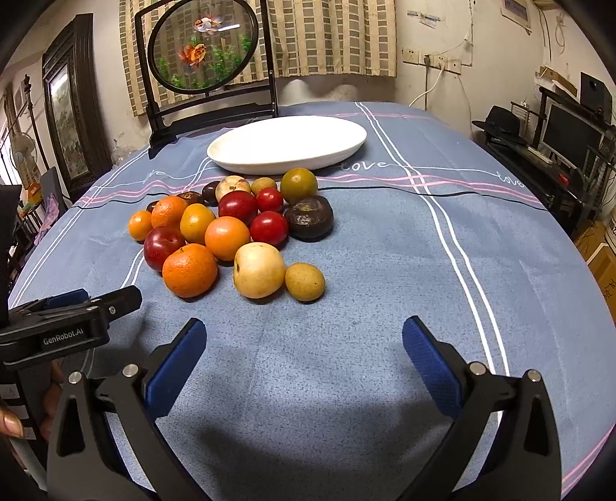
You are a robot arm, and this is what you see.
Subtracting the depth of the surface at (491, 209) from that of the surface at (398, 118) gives 245 millimetres.
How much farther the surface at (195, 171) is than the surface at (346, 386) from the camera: 235 millimetres.
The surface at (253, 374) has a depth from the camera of 123 millimetres.
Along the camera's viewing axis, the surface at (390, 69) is 764 millimetres out.
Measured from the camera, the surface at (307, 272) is 153 millimetres away.
